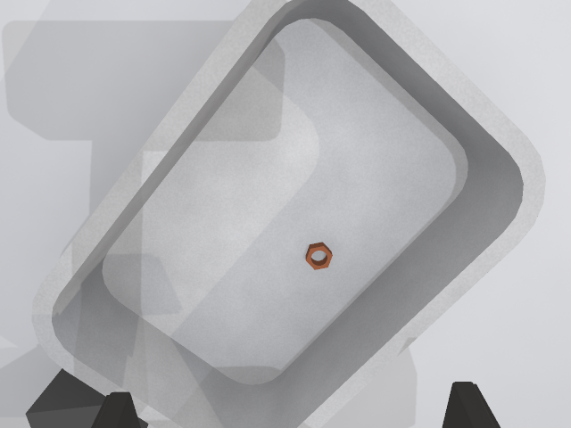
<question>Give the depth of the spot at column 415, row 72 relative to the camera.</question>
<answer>12.3 cm from the camera.</answer>
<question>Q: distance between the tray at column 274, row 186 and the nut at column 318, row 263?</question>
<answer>Roughly 3.7 cm in a straight line.</answer>
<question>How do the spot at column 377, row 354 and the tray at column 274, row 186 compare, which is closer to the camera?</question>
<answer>The spot at column 377, row 354 is nearer.</answer>
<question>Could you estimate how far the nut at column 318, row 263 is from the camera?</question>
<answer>Roughly 17.0 cm from the viewpoint.</answer>
